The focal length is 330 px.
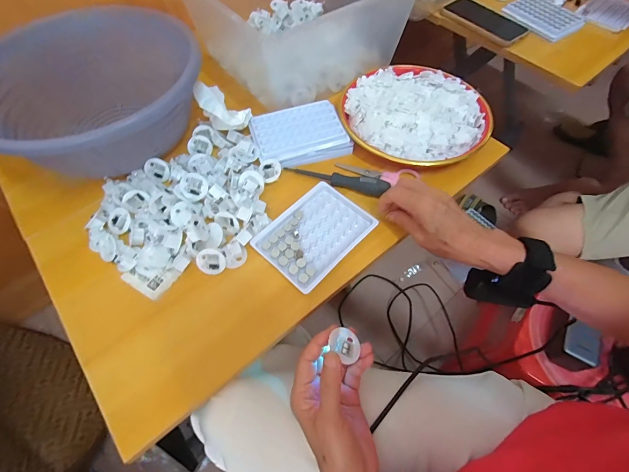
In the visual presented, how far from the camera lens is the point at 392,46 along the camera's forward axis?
60.1 cm

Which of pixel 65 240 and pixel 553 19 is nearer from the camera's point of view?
pixel 65 240

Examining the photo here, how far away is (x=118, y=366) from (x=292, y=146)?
0.327m

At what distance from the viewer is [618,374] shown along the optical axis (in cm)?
52.3

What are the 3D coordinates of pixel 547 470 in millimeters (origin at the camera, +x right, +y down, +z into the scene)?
(186, 188, 265)

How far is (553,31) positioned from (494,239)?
56.8 cm

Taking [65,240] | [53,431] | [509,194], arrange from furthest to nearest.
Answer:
[509,194]
[53,431]
[65,240]

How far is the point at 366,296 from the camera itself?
2.890 ft

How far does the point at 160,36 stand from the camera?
49.2 cm

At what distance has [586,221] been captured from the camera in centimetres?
63.2

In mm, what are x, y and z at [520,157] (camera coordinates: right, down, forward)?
(679, -259, 1091)

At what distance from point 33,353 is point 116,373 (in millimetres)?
621

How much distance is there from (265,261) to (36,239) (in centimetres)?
28.2

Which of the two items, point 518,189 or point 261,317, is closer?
point 261,317

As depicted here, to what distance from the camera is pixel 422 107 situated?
19.58 inches

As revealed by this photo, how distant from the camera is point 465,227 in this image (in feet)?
1.147

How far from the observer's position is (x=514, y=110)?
1139 mm

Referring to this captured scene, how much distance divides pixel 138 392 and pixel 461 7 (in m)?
0.845

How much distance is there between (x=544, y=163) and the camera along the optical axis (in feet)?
3.582

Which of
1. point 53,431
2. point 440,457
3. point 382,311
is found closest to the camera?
point 440,457

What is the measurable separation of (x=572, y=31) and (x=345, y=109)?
0.517 meters

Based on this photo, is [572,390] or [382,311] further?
[382,311]

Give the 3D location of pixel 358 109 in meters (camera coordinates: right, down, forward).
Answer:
(0.067, -0.192, 0.500)
